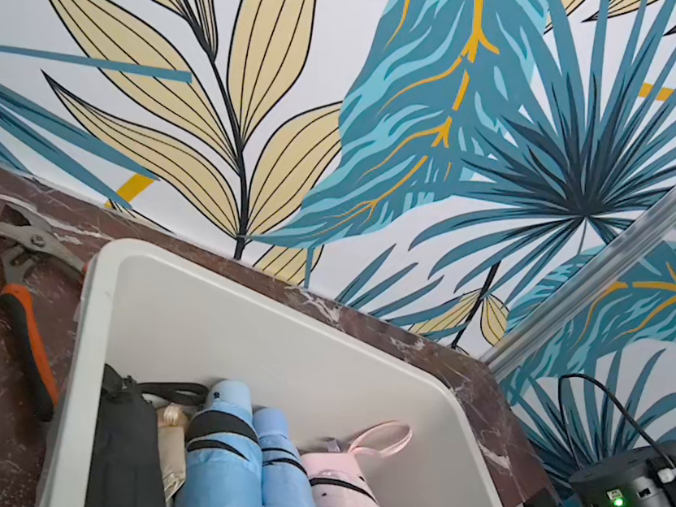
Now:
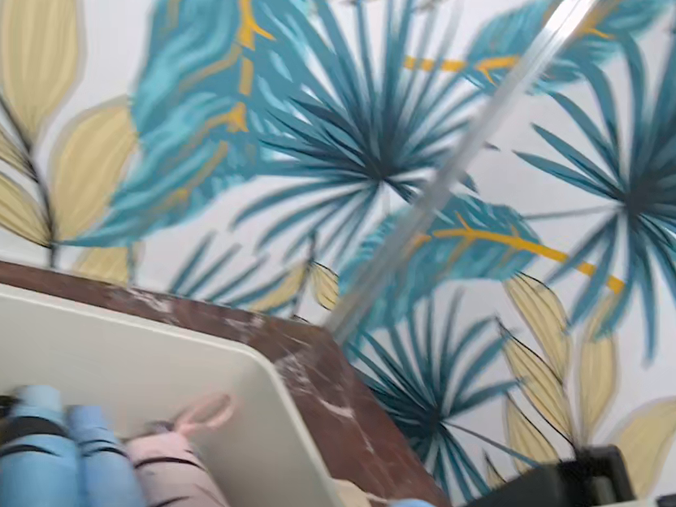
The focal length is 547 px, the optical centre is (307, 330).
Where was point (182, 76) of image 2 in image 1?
[398, 86]
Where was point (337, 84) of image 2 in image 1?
[557, 106]
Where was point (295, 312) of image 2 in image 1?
[456, 341]
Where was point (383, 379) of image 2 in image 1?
[545, 433]
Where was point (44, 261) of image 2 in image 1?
[231, 252]
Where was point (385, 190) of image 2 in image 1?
[584, 227]
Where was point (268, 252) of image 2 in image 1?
[443, 275]
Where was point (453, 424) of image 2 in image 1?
hidden
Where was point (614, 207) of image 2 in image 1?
out of view
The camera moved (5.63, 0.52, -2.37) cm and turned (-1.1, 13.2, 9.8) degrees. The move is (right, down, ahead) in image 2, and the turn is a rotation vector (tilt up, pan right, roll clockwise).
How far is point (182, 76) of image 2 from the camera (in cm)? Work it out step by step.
Match in image 1: (398, 86)
Lens distortion: small, but non-square pixels can throw off triangulation
Estimated depth ≈ 61.0 cm
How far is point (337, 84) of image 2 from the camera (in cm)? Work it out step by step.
Match in image 1: (557, 106)
Lens distortion: small, but non-square pixels can throw off triangulation
Estimated depth ≈ 72.7 cm
